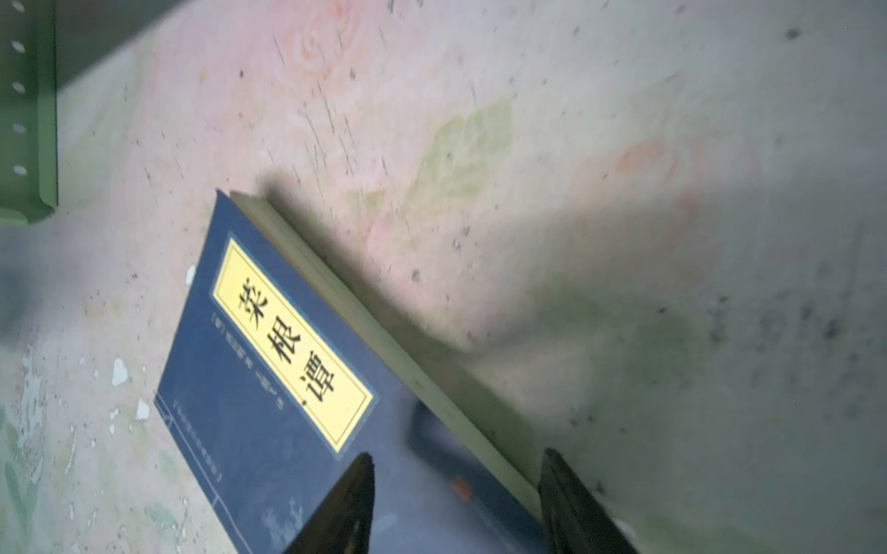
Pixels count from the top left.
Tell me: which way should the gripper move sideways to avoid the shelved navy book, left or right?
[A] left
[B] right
B
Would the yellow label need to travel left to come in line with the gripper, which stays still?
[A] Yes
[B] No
B
